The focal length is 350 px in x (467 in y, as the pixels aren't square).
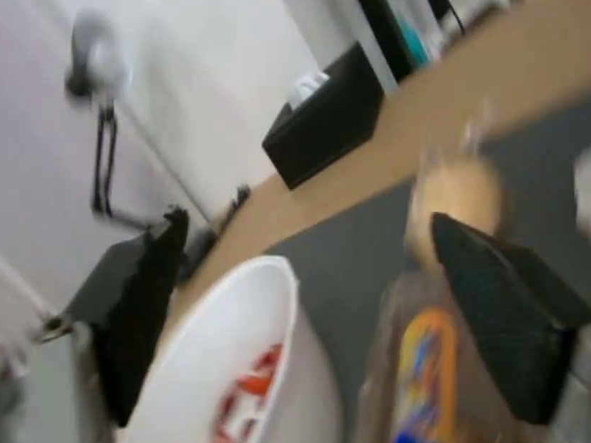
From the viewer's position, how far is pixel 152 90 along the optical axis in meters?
0.917

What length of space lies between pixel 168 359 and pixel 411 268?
0.268m

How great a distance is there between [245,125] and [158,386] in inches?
23.57

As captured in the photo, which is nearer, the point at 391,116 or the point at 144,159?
the point at 391,116

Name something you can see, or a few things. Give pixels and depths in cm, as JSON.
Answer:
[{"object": "bowl", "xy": [239, 358], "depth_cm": 39.7}]

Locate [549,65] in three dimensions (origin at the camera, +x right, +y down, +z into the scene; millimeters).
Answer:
(273, -126, 383)

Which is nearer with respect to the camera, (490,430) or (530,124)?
(490,430)

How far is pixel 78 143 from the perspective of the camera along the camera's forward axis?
3.292 ft

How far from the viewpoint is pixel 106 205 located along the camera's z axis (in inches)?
35.53

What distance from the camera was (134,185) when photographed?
3.431ft

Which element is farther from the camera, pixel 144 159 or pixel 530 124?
pixel 144 159

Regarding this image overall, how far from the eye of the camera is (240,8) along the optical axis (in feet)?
2.405

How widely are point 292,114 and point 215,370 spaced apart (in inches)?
16.10

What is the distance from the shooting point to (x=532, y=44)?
432mm

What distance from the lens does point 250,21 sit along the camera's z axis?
2.429ft

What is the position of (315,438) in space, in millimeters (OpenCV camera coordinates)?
(14, 120, 255)

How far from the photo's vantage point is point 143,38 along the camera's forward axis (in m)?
0.843

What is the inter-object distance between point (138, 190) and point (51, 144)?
26.0 centimetres
